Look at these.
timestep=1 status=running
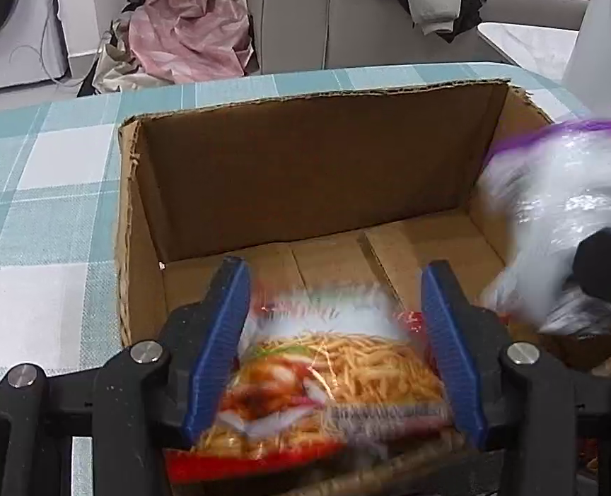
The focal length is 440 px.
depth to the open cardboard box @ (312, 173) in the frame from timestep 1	24.6 cm.
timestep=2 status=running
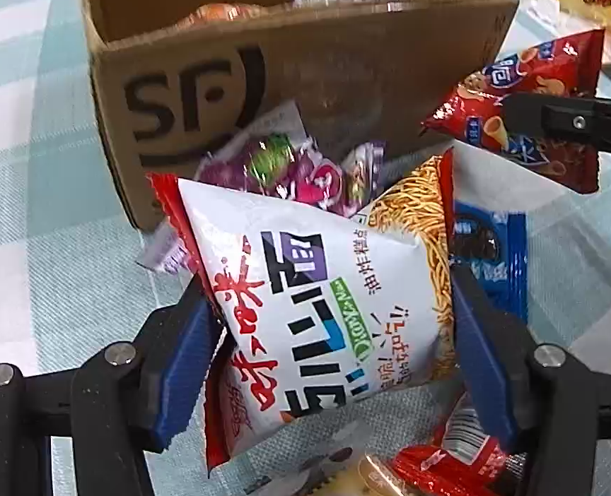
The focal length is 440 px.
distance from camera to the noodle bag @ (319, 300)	10.6 cm.
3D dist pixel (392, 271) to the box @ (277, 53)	10.8 cm.
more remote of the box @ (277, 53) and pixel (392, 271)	The box @ (277, 53).
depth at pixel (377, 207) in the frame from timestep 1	28.2 cm.
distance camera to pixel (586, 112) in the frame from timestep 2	15.0 cm.
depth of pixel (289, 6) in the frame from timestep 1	123.0 cm.
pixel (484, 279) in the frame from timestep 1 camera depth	26.8 cm.
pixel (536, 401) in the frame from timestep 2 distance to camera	7.0 cm.
